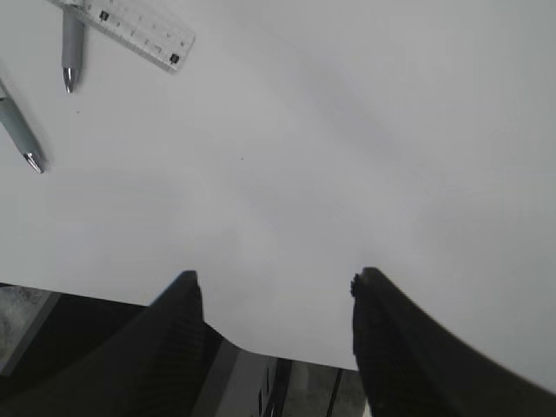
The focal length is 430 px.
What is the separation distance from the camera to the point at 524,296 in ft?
0.97

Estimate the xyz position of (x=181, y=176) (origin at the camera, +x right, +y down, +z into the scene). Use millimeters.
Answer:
(-70, -11, 303)

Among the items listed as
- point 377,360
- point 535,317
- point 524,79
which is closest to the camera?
point 377,360

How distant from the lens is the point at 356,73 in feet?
0.91

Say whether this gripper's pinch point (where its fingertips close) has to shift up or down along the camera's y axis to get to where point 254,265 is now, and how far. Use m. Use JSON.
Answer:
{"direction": "down", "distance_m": 0.028}

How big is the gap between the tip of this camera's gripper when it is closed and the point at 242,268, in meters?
0.20

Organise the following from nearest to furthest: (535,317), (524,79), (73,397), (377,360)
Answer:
(73,397) < (377,360) < (524,79) < (535,317)

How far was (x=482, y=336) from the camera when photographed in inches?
12.04

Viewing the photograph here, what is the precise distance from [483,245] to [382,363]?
0.23 metres

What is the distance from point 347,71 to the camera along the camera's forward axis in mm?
276

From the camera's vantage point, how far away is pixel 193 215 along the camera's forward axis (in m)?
0.31

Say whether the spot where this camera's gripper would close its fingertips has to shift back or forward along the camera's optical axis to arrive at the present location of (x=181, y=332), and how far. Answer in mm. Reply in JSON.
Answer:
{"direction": "back", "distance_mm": 25}

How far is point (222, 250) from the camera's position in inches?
12.29

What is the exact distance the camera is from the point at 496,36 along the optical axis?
0.26m

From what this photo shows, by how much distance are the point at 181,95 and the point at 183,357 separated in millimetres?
223

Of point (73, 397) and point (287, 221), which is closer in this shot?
point (73, 397)

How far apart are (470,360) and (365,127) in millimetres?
222

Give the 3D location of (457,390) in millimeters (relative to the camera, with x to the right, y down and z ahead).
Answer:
(27, 30, 65)

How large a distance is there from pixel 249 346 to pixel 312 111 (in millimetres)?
182

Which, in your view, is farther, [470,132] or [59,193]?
[59,193]

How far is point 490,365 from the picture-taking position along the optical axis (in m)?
0.07

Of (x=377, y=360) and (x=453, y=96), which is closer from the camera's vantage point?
(x=377, y=360)

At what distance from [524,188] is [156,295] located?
27.0 cm

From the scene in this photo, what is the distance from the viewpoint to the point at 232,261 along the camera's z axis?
31.3cm

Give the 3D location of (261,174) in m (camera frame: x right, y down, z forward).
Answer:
(-0.013, -0.012, 0.297)

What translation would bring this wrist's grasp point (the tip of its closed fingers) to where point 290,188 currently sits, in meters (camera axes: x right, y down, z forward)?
(0.009, -0.028, 0.176)

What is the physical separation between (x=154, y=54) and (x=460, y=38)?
7.70 inches
